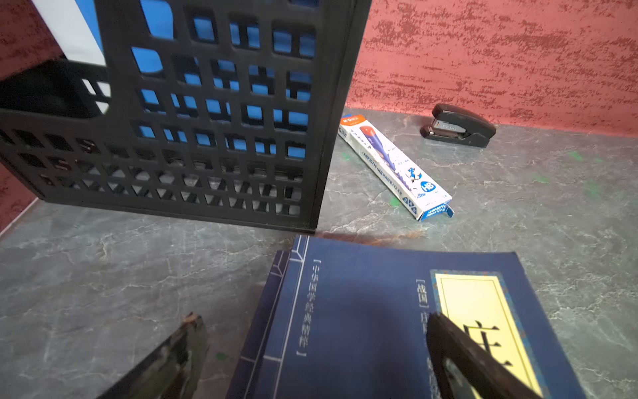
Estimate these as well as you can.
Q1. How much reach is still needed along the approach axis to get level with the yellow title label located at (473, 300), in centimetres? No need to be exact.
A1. 2 cm

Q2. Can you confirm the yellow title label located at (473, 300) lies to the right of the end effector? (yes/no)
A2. Yes

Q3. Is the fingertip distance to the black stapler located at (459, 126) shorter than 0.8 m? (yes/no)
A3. Yes

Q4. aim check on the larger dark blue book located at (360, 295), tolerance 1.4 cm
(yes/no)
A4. No

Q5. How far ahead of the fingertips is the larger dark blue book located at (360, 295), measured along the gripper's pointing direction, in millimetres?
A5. 28 mm

